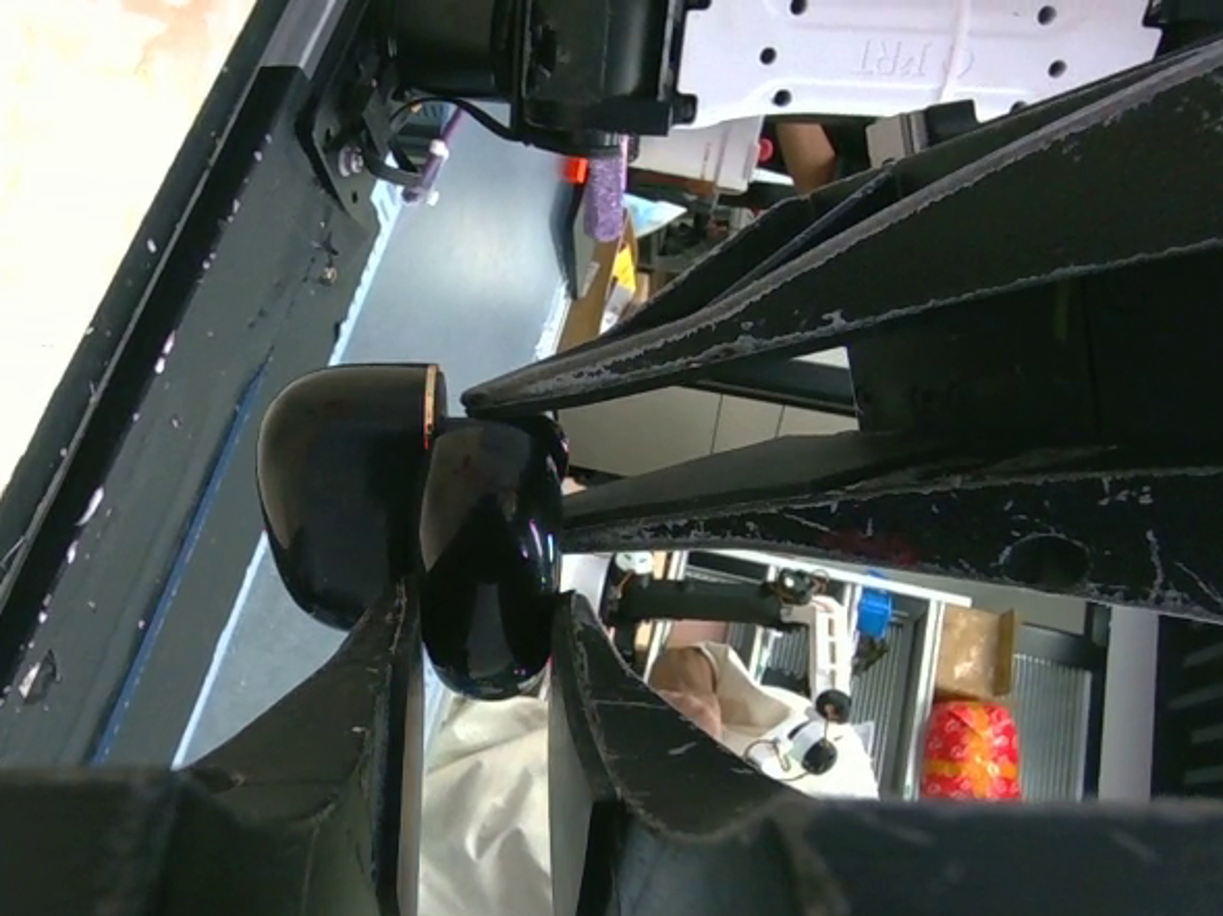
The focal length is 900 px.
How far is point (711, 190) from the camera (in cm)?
105.3
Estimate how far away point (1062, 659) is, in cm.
386.2
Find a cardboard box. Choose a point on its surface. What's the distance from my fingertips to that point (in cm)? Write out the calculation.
Where the fingertips would meet: at (483, 615), depth ≈ 14.9 cm
Cardboard box: at (972, 665), depth ≈ 364.1 cm
Ahead = object depth - fingertip depth = 364.1 - 14.9 = 349.2 cm
Right of the fingertips ≈ 199.7 cm
Down from the fingertips ≈ 66.3 cm
Straight-line distance = √(ahead² + right² + down²) = √(349.2² + 199.7² + 66.3²) = 407.7 cm
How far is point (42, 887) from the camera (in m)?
0.03
